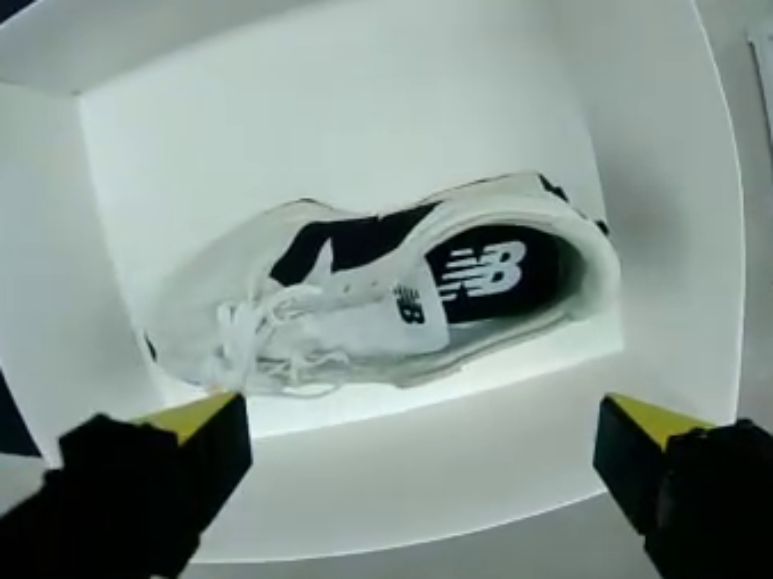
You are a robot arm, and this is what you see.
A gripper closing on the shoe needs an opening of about 9.0 centimeters.
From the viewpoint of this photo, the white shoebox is 30.1 centimeters away.
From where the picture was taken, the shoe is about 23.6 centimeters away.
